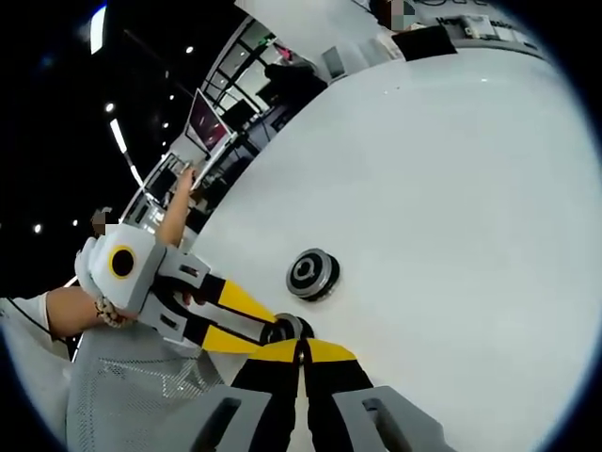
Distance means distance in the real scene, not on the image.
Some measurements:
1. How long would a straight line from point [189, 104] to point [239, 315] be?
Approximately 543.4 centimetres
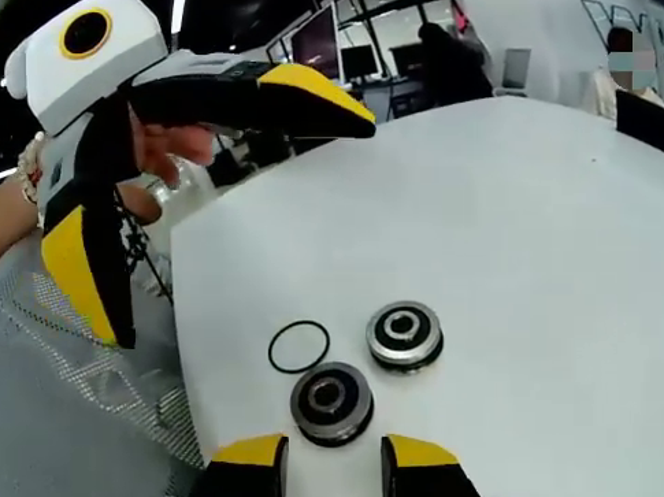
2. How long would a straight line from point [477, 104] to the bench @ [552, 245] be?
Approximately 74.7 centimetres
